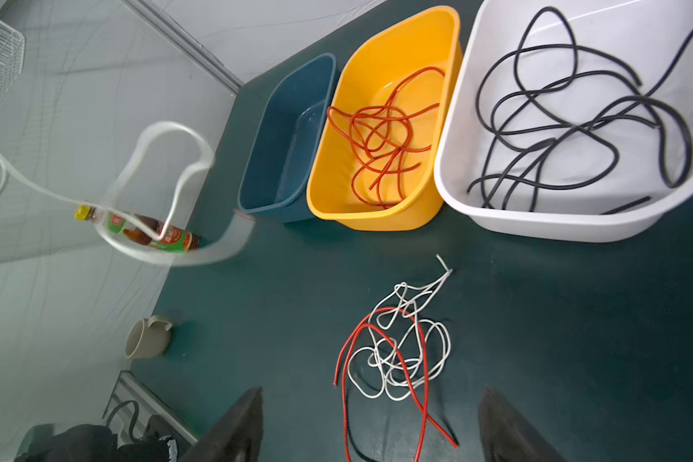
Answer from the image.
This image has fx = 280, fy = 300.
Prompt: if the hand moves 30 cm straight ahead, does it still fall short of the white bin at (640, 30)
Response: no

Prompt: if the hand moves 20 cm straight ahead, does it still fall short of the glossy yellow bin at (419, 42)
Response: yes

Prompt: The white bin at (640, 30), relative to the gripper: left side or right side?
Response: right

Prompt: Vertically, in the tool's frame, how far is it from the tool tip's line to the glossy yellow bin at (419, 42)?
Response: up: 14 cm

Prompt: Whether the glossy yellow bin at (419, 42) is to the gripper's right.
Response: yes

